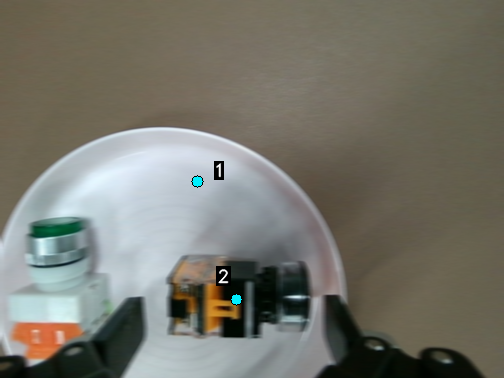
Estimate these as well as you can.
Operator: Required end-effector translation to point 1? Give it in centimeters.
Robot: In gripper coordinates, the offset from the fingertips to point 1 is 2.0 cm left, 6.4 cm up and 1.3 cm forward.
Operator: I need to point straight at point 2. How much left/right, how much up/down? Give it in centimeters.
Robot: In the plane at right angles to the fingers, the tool must move to align with point 2 by 0.2 cm right and 0.9 cm up.
